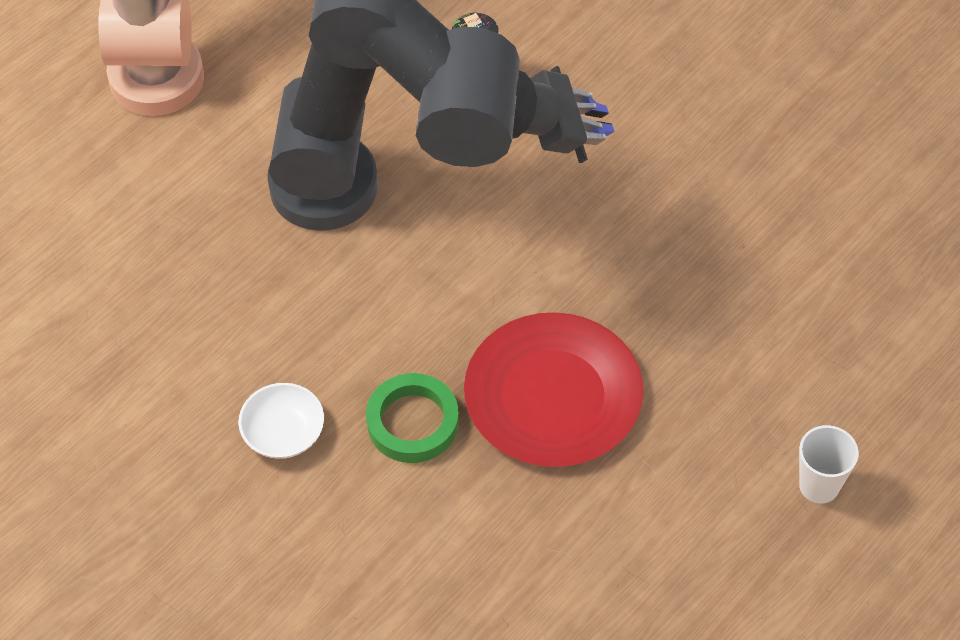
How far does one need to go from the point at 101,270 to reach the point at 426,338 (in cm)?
42.2

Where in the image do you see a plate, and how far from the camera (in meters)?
(553, 389), 2.442 meters

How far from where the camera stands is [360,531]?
7.698 feet

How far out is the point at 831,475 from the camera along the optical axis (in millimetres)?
2285

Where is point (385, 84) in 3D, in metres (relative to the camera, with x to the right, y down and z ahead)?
(-0.126, -0.314, 2.704)

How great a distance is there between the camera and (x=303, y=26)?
9.054 ft

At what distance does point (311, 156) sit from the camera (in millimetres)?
2461

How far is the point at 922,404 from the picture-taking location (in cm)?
243.0

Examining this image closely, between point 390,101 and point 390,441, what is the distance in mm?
529

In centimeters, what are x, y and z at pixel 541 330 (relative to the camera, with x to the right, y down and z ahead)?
(7.5, 1.3, 247.7)

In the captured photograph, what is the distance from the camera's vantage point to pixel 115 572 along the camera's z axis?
232.2 cm

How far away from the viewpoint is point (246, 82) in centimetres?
270.8

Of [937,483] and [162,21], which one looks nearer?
[937,483]

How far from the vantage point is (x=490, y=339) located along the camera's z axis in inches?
97.04

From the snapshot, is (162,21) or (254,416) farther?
(162,21)

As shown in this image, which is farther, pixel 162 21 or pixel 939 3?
pixel 939 3

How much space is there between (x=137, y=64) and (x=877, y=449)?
1054 millimetres

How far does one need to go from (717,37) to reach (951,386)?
1.978 ft

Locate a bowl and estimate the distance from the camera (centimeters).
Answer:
(281, 420), 242.3 centimeters
